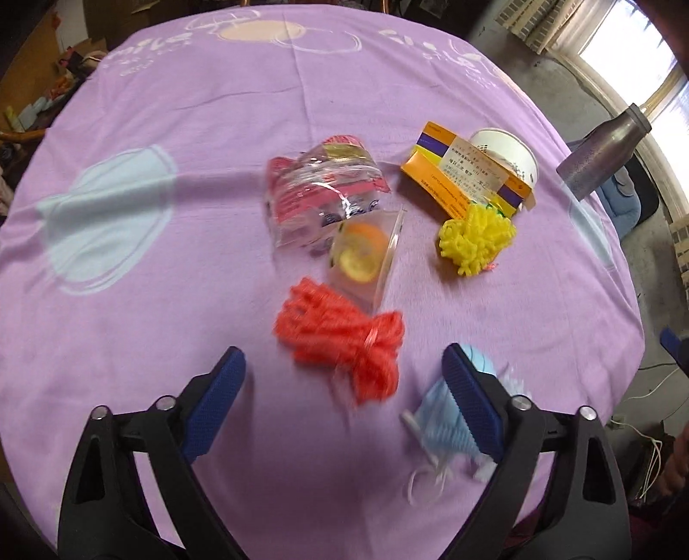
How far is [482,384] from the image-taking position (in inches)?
2.89

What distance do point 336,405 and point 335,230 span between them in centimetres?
9.6

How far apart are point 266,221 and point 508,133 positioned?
251 millimetres

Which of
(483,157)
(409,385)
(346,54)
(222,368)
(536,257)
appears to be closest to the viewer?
(222,368)

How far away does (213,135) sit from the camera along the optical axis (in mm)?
183

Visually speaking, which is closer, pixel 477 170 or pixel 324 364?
pixel 324 364

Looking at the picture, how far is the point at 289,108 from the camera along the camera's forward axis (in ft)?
0.69

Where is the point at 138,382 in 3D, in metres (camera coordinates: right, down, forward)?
(-0.122, 0.063, 0.111)

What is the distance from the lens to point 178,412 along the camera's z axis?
63mm

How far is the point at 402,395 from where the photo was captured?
14.4cm

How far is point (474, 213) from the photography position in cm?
15.4

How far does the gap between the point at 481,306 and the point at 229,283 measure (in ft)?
0.57

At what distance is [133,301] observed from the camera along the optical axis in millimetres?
127

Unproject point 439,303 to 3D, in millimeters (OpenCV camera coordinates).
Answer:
(64, 18, 171)

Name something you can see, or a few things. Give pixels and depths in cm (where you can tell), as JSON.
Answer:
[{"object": "tipped white paper cup", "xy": [513, 151], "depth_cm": 20.0}, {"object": "grey metal bottle", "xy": [603, 155]}, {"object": "yellow shredded ball", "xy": [476, 239], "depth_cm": 14.9}, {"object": "light blue face mask", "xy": [439, 422], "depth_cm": 11.4}]

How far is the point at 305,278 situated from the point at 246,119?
16.6 centimetres

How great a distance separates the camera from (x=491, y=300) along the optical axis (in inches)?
7.16

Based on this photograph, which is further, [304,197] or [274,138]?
[274,138]
